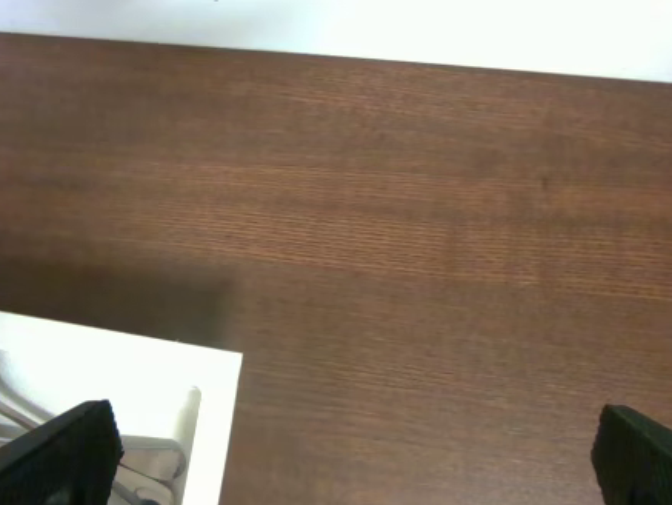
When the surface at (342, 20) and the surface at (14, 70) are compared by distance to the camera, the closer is the surface at (342, 20).
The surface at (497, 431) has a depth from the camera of 299 millimetres.
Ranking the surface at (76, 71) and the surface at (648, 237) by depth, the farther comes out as the surface at (76, 71).
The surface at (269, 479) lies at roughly 305 millimetres from the camera.
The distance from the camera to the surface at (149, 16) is 336 millimetres.
